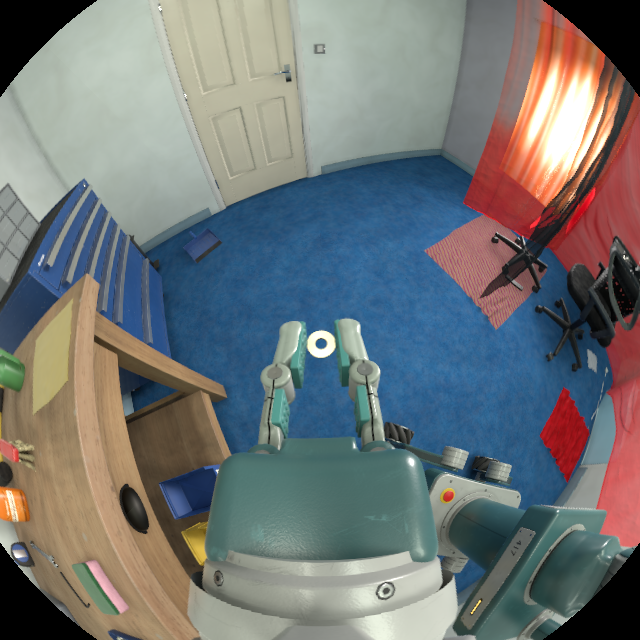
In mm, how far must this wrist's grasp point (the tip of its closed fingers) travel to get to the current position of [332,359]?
1029

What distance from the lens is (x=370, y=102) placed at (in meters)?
1.38

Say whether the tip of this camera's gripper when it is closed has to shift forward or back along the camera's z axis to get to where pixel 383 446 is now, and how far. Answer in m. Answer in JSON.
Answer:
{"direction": "back", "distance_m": 0.055}

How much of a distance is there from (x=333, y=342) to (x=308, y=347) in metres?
0.01

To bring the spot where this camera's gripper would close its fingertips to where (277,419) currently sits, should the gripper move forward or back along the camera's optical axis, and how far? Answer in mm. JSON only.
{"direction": "back", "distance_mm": 43}

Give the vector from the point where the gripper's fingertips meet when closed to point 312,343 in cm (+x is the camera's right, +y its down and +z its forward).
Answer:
(-0.4, 0.0, 1.2)

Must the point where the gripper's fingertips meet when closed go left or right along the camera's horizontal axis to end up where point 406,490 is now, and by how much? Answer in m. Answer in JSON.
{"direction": "right", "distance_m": 0.020}

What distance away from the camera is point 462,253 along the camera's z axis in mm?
1401

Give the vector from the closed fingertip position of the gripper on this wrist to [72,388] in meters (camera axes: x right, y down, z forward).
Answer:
(-0.400, 0.098, 0.095)

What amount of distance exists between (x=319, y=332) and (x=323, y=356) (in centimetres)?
1.5

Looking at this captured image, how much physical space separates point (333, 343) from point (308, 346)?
0.55 inches

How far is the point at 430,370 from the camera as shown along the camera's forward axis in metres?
1.07

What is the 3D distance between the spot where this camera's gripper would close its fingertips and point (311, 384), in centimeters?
100.5

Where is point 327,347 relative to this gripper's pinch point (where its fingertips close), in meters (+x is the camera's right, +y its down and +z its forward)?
(0.004, 0.002, 0.010)

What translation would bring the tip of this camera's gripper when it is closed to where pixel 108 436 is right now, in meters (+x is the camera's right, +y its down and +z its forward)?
(-0.409, 0.213, 0.162)

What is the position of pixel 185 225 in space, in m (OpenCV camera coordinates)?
(-1.142, -0.802, 1.658)

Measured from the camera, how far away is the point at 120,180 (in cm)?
102.6

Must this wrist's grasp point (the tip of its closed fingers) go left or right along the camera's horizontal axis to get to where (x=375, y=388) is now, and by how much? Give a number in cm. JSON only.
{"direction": "right", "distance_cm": 2.2}

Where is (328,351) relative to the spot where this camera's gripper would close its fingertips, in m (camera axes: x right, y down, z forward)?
(0.004, 0.005, 0.009)

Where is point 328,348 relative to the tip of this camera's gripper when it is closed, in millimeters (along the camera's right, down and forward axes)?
(4, 3, 10)
